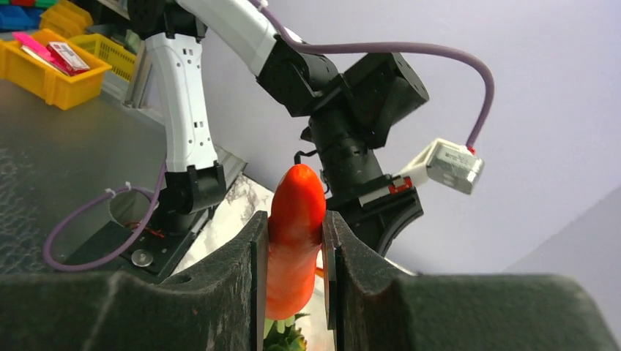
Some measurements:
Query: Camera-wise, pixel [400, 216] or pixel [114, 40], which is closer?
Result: pixel [400, 216]
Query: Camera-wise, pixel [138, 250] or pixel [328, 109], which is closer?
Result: pixel [328, 109]
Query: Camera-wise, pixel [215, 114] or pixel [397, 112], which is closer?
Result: pixel [397, 112]
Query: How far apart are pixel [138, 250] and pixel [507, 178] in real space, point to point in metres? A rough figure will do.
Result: 0.77
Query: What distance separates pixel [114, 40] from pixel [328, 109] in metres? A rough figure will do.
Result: 1.98
